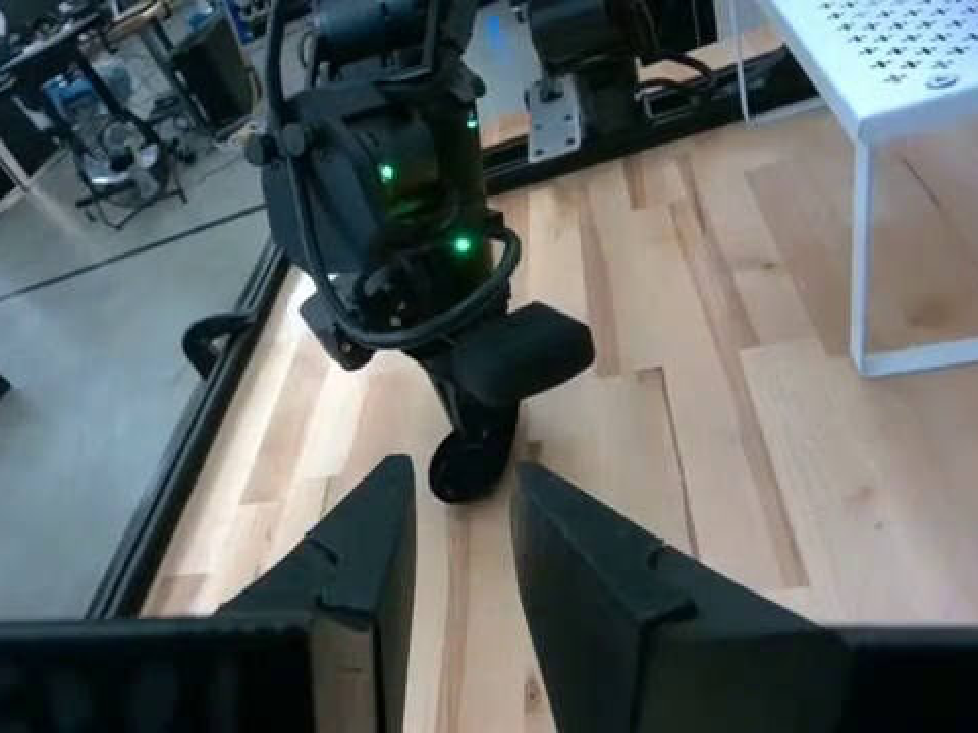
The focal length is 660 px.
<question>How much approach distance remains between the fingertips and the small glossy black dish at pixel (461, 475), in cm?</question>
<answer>25.8 cm more.</answer>
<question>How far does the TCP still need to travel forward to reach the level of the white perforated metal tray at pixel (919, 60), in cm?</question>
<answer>20.4 cm forward.</answer>
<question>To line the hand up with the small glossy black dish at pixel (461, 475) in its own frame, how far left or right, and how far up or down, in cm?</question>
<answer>Move the gripper 2.2 cm right and 14.0 cm down.</answer>
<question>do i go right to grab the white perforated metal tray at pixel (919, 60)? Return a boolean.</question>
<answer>True</answer>
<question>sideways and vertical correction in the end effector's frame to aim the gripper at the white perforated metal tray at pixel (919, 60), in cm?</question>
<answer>You'd move 20.3 cm right and 8.5 cm up.</answer>
